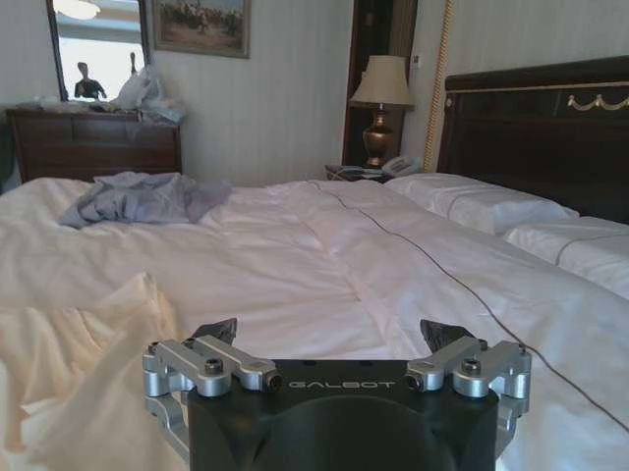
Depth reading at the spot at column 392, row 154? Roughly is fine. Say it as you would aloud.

two hundred seventy-four centimetres

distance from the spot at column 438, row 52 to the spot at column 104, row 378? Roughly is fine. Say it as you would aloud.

two hundred fifty centimetres

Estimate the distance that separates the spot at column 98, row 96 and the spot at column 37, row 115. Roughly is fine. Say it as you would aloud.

fifty-seven centimetres

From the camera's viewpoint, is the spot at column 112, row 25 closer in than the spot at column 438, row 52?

no

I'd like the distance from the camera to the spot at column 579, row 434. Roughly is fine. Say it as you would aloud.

forty-three centimetres

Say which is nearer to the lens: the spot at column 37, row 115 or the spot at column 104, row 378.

the spot at column 104, row 378

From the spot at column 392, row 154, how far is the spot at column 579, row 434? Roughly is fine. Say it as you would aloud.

two hundred forty-six centimetres

